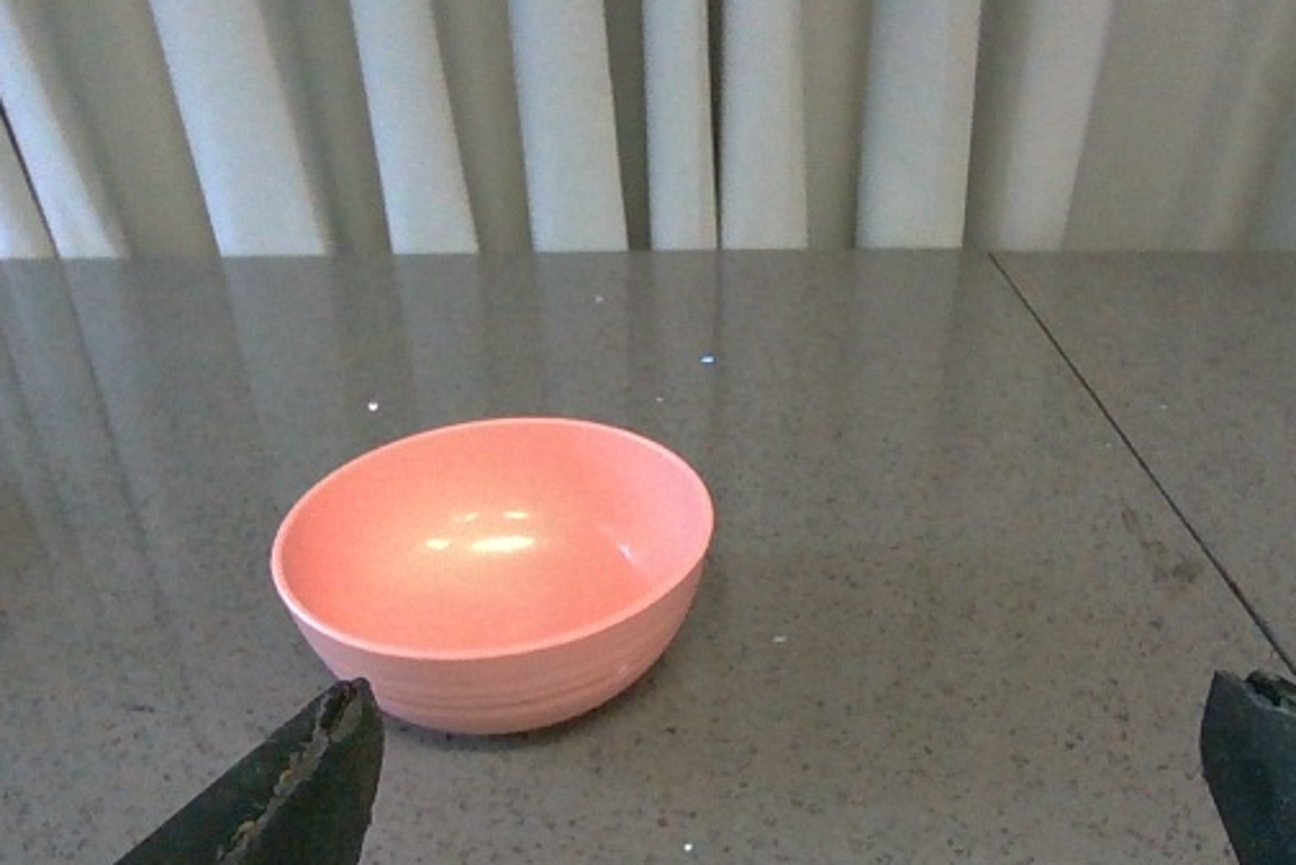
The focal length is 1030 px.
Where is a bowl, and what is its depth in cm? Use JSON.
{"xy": [486, 568], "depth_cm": 37.7}
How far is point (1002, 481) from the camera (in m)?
0.44
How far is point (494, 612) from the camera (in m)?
0.36
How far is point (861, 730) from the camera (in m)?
0.32
